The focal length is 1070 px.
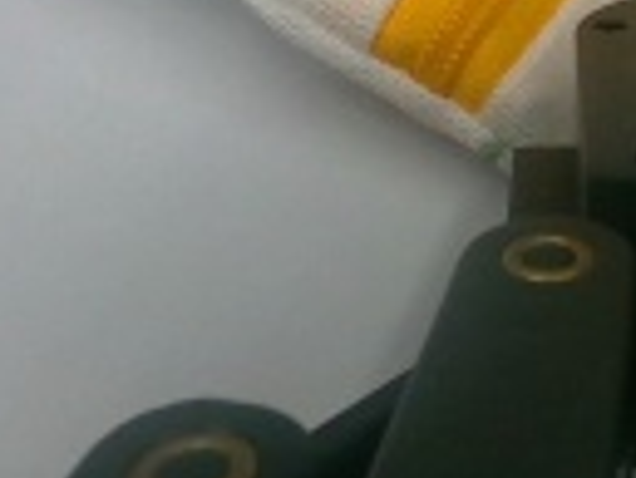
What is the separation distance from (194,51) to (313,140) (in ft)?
0.060

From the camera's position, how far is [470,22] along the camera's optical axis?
0.358 ft

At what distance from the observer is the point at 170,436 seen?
0.220 ft

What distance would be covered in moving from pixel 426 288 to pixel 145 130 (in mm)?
36

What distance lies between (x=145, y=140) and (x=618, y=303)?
6.8cm

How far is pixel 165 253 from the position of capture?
0.117 m

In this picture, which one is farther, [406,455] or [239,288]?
[239,288]

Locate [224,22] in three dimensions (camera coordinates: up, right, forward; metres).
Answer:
(0.025, -0.010, 0.127)

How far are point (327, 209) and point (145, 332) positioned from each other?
21mm

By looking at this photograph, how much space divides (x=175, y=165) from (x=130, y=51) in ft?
0.053

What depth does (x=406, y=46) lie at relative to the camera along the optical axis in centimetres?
11.4

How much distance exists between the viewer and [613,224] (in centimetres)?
7.7

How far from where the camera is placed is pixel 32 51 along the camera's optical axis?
0.427 feet

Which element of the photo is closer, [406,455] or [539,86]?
[406,455]

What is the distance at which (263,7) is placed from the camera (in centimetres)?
12.0

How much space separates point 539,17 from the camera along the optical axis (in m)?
0.106

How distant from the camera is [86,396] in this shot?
0.112 meters

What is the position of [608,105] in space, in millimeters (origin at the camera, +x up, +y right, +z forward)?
(11, 23, 84)

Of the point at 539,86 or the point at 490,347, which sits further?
the point at 539,86

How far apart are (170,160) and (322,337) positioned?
2.7 centimetres

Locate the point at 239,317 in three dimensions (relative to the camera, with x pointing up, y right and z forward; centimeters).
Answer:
(-0.8, -0.7, 11.2)
